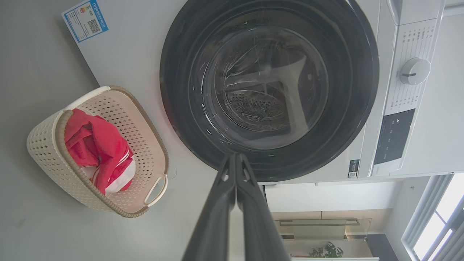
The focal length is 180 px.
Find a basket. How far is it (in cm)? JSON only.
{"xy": [110, 102], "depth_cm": 42.1}
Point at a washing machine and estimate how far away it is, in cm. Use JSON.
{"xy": [281, 81], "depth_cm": 43.2}
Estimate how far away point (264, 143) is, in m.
0.457
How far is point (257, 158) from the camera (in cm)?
44.8
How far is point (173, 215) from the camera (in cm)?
73.4
